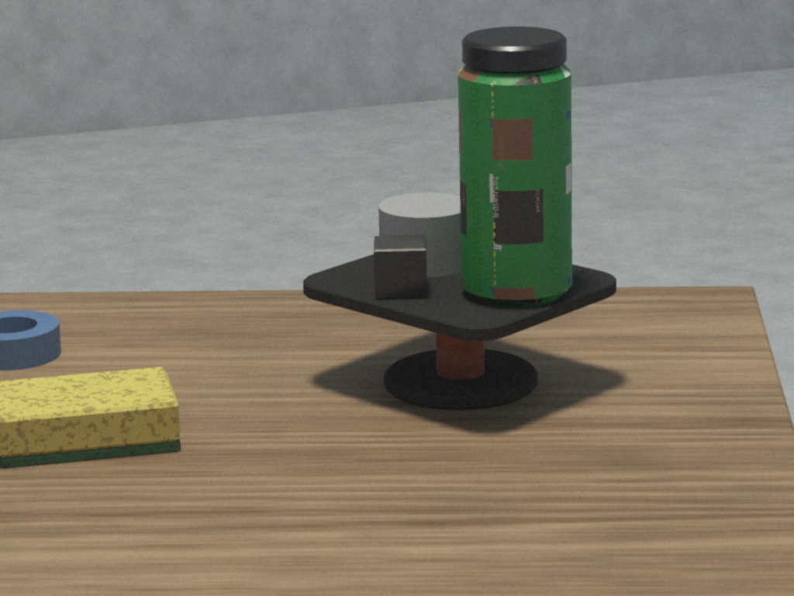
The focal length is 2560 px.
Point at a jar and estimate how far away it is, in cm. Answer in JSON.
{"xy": [515, 166], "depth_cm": 137.5}
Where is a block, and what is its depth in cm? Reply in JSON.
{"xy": [400, 267], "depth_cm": 141.7}
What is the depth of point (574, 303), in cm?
142.0
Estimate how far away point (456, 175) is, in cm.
439.2
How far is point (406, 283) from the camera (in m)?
1.420
